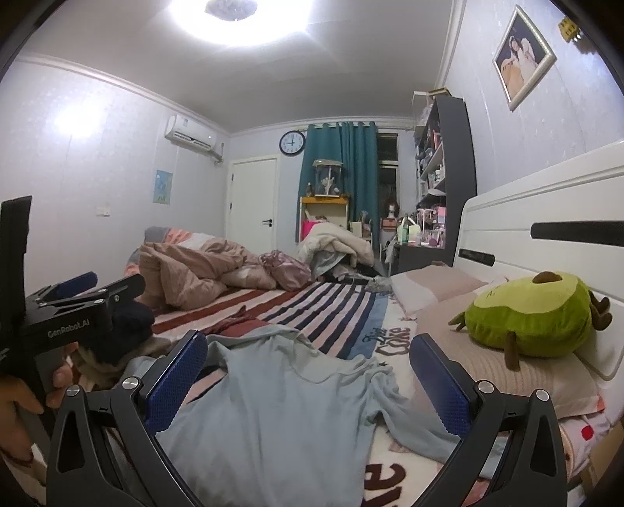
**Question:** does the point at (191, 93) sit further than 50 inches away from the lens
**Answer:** yes

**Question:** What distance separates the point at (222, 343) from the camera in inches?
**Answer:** 21.8 inches

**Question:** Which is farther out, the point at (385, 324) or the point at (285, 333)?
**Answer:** the point at (385, 324)

